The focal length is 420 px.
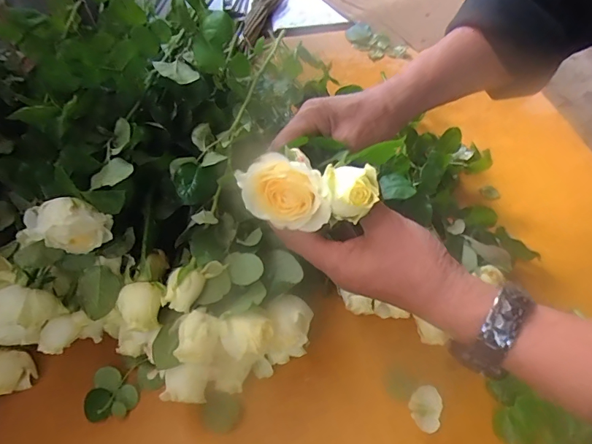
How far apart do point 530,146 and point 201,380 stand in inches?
23.96

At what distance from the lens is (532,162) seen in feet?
2.102

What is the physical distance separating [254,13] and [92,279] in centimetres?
78.1

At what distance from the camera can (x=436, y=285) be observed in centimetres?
28.1

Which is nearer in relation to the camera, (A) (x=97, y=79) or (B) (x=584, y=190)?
(A) (x=97, y=79)

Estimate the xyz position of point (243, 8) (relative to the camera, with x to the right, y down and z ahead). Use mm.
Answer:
(-133, -540, 1065)

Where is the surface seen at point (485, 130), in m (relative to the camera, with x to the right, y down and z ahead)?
(0.321, -0.155, 0.706)

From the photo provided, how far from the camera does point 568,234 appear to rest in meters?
0.533

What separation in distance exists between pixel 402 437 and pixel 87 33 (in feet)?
1.900

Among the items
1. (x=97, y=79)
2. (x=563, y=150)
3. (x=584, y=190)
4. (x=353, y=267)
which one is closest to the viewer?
(x=353, y=267)

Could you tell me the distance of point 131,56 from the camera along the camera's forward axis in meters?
0.438

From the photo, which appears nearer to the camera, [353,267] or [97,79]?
[353,267]

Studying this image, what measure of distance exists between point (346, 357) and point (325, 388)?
41 millimetres

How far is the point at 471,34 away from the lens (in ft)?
1.252

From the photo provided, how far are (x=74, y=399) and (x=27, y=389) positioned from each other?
0.191 feet

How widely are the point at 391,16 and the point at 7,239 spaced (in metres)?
0.898

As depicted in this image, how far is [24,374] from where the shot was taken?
45.0 centimetres

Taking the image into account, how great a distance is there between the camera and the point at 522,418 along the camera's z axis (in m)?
0.390

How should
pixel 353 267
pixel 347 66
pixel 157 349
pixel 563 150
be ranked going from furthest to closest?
pixel 347 66 > pixel 563 150 > pixel 157 349 > pixel 353 267

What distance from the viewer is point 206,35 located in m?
0.459

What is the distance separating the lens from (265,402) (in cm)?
43.0

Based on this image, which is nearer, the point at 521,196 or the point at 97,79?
the point at 97,79

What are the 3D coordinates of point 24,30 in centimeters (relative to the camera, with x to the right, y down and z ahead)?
(-28.4, -20.0, 44.3)
